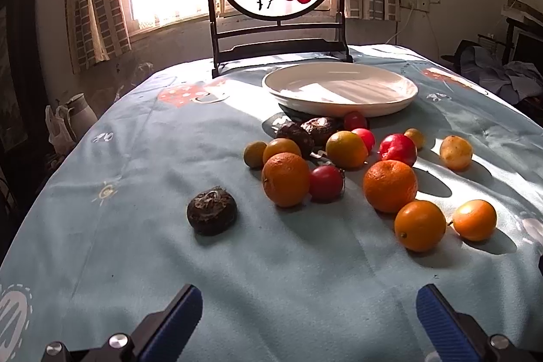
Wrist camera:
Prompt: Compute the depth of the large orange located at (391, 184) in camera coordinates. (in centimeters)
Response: Depth: 19.9cm.

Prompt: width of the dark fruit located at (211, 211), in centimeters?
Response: roughly 4.2cm

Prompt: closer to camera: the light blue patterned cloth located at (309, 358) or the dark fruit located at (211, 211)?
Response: That would be the light blue patterned cloth.

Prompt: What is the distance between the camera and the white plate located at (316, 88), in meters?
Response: The camera is 0.438m from the white plate located at (316, 88).

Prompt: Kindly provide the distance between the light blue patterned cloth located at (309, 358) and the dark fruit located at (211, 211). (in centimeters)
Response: That's roughly 13.3cm.

